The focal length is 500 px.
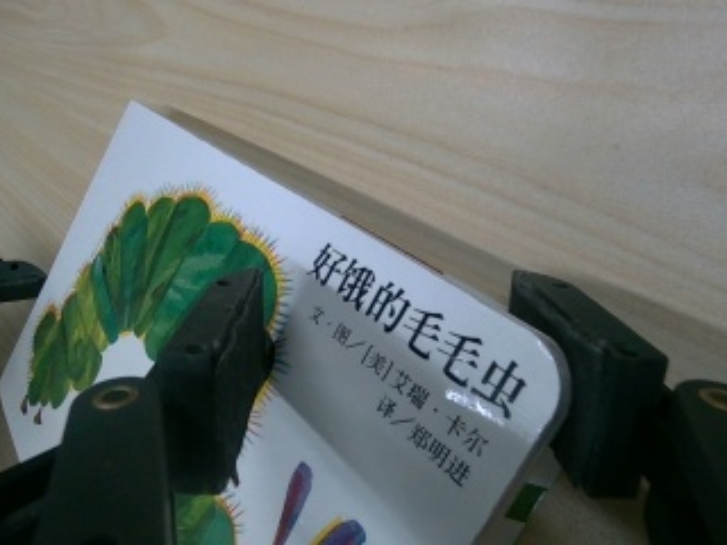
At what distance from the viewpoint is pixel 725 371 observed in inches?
3.70

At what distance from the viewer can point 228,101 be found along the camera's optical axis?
0.581ft

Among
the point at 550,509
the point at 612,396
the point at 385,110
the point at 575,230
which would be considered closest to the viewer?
the point at 612,396

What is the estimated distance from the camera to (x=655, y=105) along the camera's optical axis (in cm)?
10.8

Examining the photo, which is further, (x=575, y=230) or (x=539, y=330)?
(x=575, y=230)

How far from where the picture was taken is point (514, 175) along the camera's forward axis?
0.12 meters

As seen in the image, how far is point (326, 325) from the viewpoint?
3.76 inches

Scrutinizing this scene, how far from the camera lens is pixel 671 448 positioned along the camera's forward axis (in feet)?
0.22

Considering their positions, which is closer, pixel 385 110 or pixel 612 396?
pixel 612 396

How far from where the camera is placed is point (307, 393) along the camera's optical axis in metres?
0.10

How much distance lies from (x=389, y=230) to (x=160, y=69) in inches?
5.35

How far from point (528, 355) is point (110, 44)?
24.2cm

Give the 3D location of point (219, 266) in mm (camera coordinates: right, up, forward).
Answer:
(-38, 1, 127)

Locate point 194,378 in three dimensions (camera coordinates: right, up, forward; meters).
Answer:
(-0.024, -0.015, 0.069)

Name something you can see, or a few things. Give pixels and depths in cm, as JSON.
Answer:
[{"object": "book", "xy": [373, 375], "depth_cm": 8.7}]

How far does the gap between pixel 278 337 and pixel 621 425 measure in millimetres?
64

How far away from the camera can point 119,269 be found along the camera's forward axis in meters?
0.17

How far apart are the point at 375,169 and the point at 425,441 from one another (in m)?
0.08
